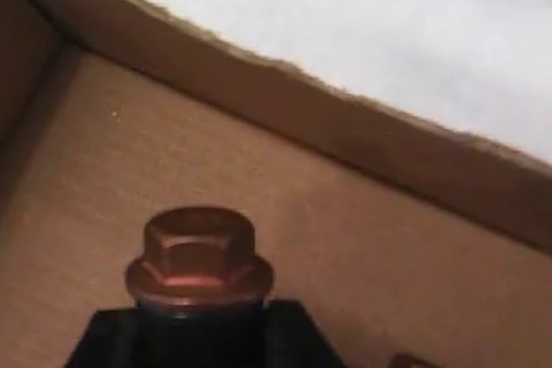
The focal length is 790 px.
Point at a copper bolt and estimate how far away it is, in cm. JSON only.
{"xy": [197, 262], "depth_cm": 10.1}
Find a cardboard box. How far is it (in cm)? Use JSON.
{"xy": [44, 110], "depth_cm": 20.0}
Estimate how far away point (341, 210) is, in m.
0.19
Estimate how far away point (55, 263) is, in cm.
19.1
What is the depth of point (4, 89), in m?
0.19
